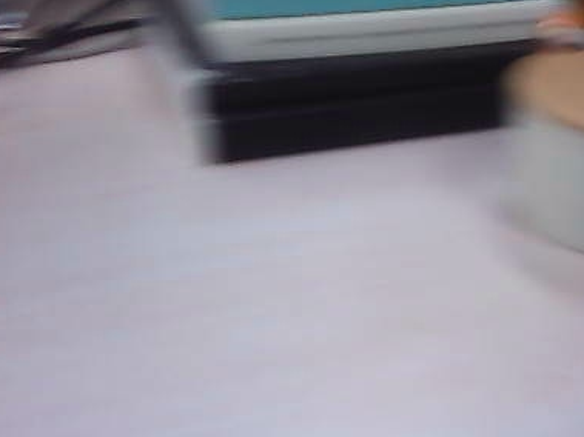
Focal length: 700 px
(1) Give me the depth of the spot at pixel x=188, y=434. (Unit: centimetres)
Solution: 26.4
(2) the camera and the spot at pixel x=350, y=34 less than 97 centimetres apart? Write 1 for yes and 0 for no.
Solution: 1
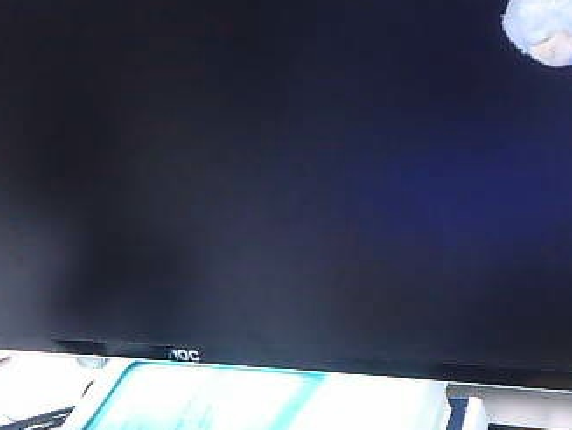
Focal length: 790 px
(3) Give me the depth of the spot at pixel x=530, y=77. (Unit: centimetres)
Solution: 31.1
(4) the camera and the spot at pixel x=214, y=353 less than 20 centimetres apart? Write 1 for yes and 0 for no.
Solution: 0
